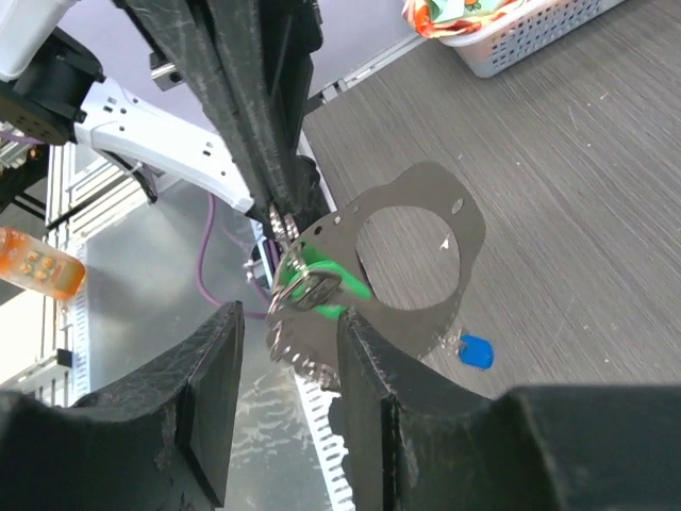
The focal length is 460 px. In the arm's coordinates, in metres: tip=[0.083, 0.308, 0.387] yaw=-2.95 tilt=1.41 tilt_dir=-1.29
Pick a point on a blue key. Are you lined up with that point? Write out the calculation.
Blue key: pixel (477, 351)
Spot straight below the gripper: (467, 451)
Error right in the image ≈ 0.026 m
Error up in the image ≈ 0.092 m
Image right, in the arm's axes = (cos(yaw), sin(yaw)) = (cos(-2.95), sin(-2.95)) = (-0.982, -0.190)
Image up, in the arm's axes = (-sin(yaw), cos(yaw)) = (0.190, -0.982)
Move = error right * image right + error up * image up = 0.026 * (-0.982, -0.190) + 0.092 * (0.190, -0.982) = (-0.008, -0.095) m
Goal = tip + move = (0.083, 0.308) + (-0.008, -0.095) = (0.075, 0.213) m
Length of the move = sqrt((-0.008)^2 + (-0.095)^2) = 0.095 m
Lined up (within 0.02 m)? 0.095 >= 0.02, so no
